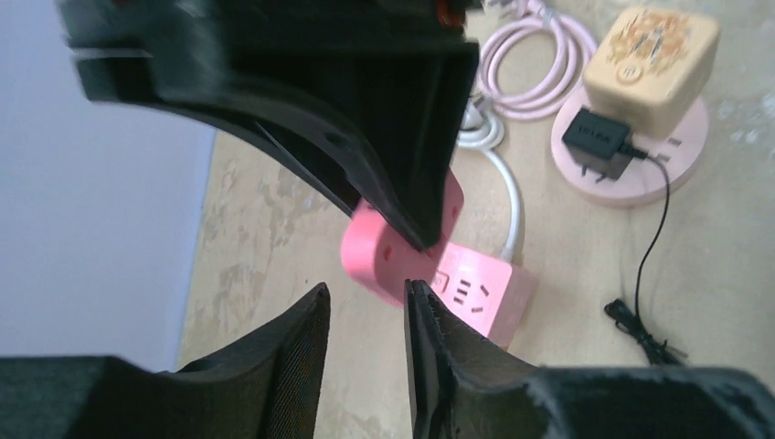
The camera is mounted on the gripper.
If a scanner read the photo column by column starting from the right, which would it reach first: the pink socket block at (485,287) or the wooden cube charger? the wooden cube charger
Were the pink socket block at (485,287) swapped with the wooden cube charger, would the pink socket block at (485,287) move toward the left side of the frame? no
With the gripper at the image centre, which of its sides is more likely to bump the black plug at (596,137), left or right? right
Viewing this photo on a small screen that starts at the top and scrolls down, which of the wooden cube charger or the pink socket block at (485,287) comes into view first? the wooden cube charger
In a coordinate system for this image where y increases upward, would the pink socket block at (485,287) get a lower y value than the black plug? yes
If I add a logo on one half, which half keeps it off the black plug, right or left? left
